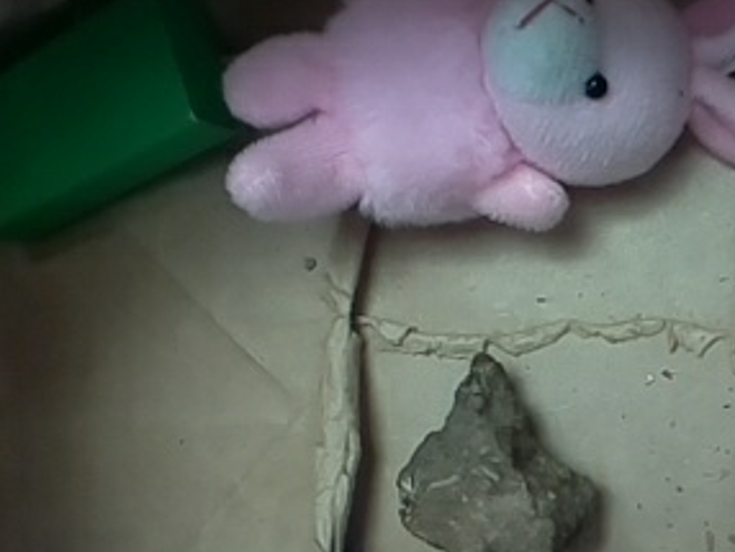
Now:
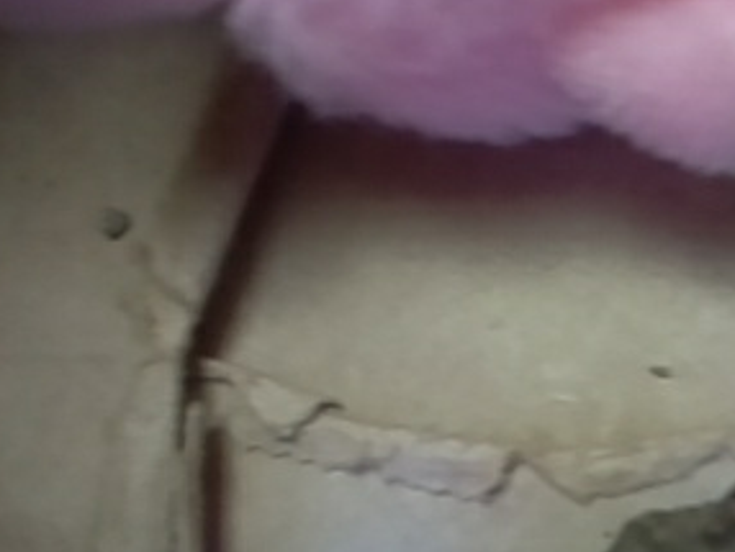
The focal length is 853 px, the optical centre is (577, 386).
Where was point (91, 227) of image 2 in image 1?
[299, 266]
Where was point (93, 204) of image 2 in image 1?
[298, 256]
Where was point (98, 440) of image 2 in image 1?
[321, 354]
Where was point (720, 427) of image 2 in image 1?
[566, 320]
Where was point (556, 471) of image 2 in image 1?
[503, 344]
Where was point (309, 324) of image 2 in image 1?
[398, 296]
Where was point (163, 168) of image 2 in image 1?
[328, 238]
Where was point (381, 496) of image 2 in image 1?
[437, 363]
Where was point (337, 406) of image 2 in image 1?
[415, 329]
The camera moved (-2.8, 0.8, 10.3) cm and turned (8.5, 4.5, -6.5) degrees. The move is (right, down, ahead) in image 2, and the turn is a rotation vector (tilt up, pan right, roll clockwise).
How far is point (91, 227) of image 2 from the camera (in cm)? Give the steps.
In image 1: (299, 266)
Lens distortion: too large to triangulate
Depth by eye ≈ 7.4 cm
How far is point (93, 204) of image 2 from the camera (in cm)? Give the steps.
In image 1: (298, 256)
Lens distortion: too large to triangulate
Depth by eye ≈ 7.4 cm
